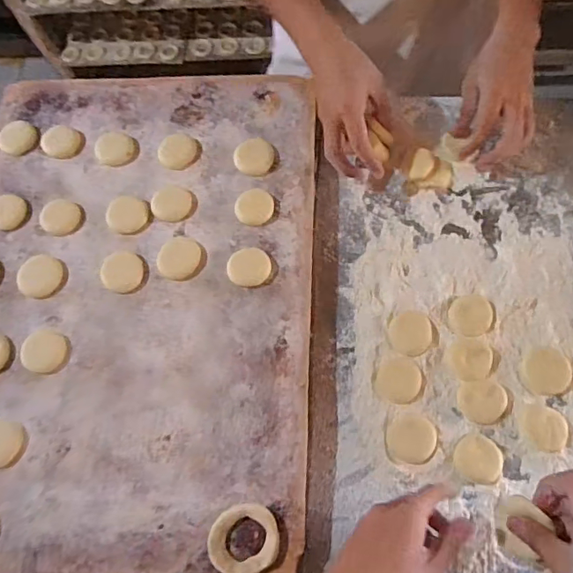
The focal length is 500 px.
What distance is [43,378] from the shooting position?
584mm

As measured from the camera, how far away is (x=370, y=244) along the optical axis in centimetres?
62.8

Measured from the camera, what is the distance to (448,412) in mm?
533

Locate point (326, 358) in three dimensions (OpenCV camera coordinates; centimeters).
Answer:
(4.8, 8.4, 57.9)

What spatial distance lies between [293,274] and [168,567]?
32.8 centimetres

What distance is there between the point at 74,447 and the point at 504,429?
1.502 feet

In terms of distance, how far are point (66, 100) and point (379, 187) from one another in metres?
0.446

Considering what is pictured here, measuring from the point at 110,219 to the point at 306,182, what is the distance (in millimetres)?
245

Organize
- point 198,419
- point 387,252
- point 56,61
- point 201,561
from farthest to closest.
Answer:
point 56,61, point 387,252, point 198,419, point 201,561

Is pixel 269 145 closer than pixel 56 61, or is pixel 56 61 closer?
pixel 269 145

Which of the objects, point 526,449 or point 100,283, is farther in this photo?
point 100,283

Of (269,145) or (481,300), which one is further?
(269,145)

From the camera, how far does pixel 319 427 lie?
1.816 ft

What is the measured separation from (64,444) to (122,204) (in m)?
0.288

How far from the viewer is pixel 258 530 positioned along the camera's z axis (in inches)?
19.23

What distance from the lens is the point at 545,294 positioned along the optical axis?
1.836ft

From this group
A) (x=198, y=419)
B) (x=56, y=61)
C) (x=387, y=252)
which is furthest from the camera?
(x=56, y=61)

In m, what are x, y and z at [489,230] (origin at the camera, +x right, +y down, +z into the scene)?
(0.256, -0.070, 0.608)

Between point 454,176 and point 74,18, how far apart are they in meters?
1.665

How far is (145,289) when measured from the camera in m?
0.608

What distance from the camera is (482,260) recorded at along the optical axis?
0.592 metres

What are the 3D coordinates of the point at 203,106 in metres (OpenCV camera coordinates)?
(-0.109, -0.241, 0.696)

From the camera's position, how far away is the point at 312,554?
498mm
